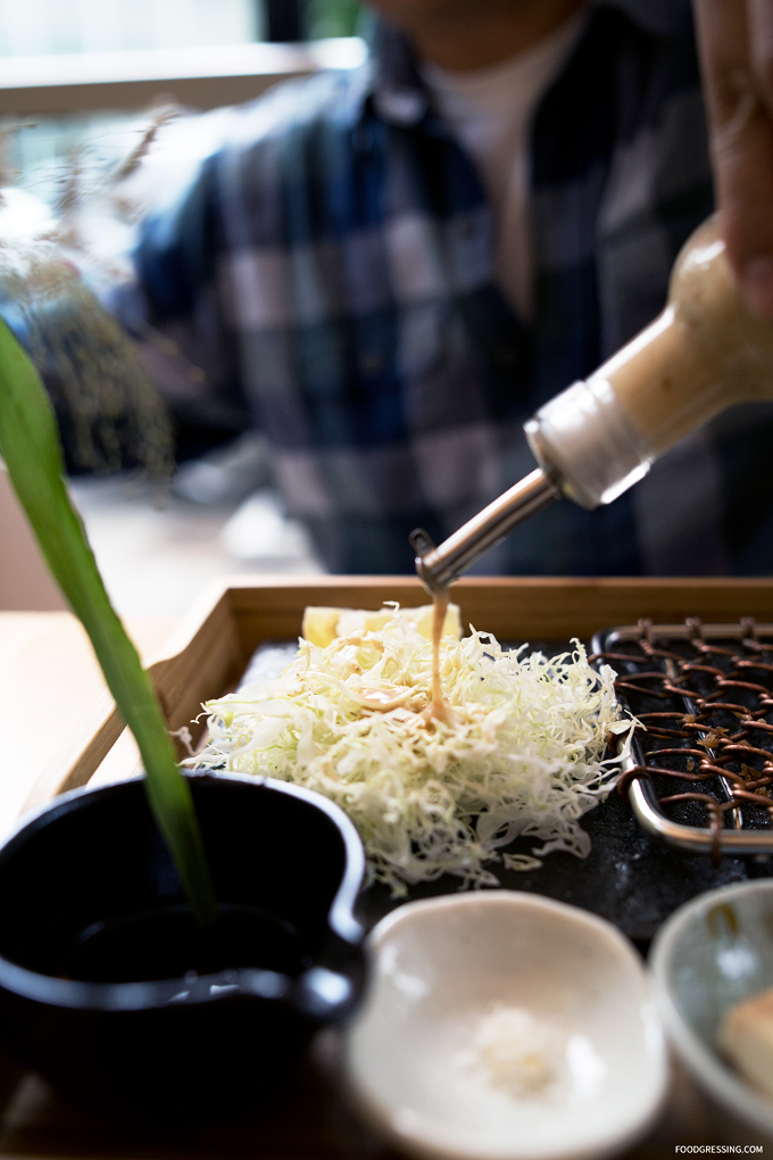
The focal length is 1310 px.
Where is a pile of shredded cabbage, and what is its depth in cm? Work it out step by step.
Position in the image: (432, 759)
Opposite edges: (210, 720), (613, 769)
Size in pixels = sqrt((613 - 210)^2 + (769 - 720)^2) = 406 px
Physical size: about 12.7 cm
Depth = focal length * physical size / size in pixels = 1310 * 12.7 / 406 = 41.0 cm
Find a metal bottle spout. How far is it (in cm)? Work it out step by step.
Position in the image: (480, 531)
Opposite edges: (418, 576), (553, 480)
Size in pixels = sqrt((553 - 418)^2 + (576 - 480)^2) = 166 px
Physical size: about 4.9 cm
Depth = focal length * physical size / size in pixels = 1310 * 4.9 / 166 = 38.7 cm
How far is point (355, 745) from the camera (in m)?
0.40
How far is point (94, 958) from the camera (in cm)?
34.8
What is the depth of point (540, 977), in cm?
32.6
